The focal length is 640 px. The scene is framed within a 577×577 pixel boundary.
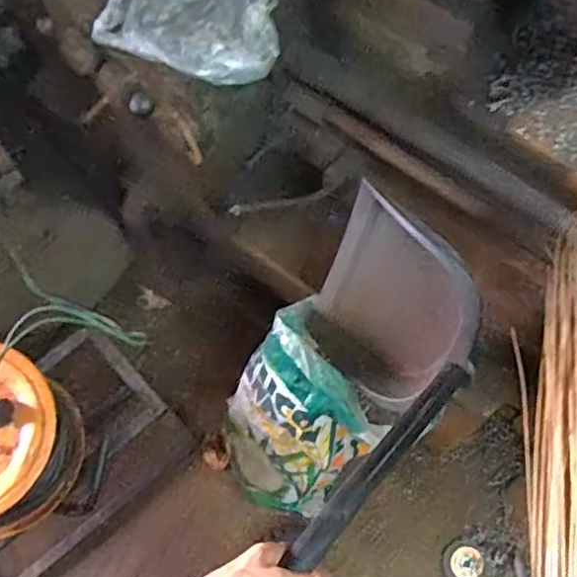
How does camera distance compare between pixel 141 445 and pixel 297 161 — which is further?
pixel 141 445

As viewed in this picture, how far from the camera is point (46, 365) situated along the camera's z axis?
1117 mm

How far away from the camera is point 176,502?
4.435ft

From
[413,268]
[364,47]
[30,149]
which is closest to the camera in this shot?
[413,268]

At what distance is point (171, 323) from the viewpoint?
156.4 centimetres

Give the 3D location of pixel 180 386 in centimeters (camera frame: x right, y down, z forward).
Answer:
(-26.7, 24.9, 159.8)

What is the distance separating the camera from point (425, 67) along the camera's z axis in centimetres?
91.4

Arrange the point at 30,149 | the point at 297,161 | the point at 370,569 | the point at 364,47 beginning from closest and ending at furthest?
1. the point at 364,47
2. the point at 297,161
3. the point at 30,149
4. the point at 370,569

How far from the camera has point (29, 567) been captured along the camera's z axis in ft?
4.25

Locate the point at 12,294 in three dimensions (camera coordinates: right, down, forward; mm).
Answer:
(-467, 16, 1128)

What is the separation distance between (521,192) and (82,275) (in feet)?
2.78

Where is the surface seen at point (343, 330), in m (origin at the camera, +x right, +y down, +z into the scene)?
(0.086, 0.066, 0.974)

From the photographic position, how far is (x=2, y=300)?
112.8cm

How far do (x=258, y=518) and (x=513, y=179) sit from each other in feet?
2.77

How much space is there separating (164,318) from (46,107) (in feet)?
1.87

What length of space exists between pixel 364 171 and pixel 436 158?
11.0 cm

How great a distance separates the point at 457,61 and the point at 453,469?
0.83 metres

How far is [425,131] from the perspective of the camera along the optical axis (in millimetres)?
955

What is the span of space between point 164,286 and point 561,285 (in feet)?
3.75

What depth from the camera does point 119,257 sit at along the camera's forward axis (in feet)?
4.59

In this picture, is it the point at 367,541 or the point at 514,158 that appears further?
the point at 367,541

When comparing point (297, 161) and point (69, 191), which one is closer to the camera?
point (297, 161)

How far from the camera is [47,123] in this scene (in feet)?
3.76
